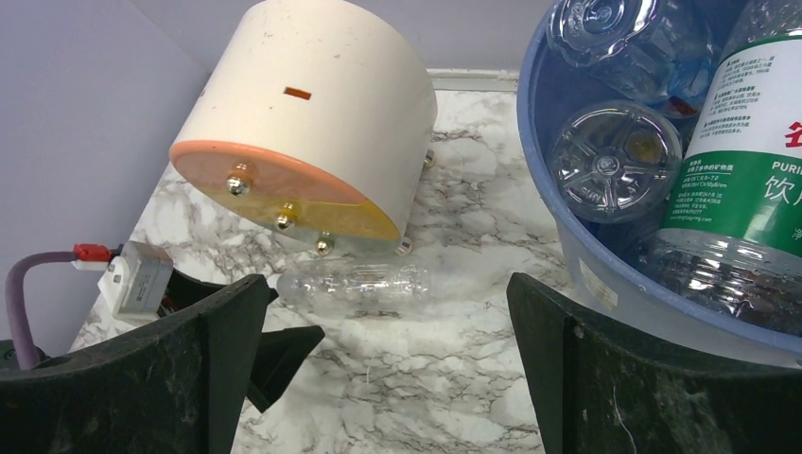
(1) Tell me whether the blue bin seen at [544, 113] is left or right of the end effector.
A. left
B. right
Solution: B.
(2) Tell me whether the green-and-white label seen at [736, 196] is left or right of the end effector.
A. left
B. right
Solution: B.
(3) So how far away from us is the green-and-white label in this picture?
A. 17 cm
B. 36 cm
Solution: A.
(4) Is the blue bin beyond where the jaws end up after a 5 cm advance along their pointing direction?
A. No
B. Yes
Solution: B.
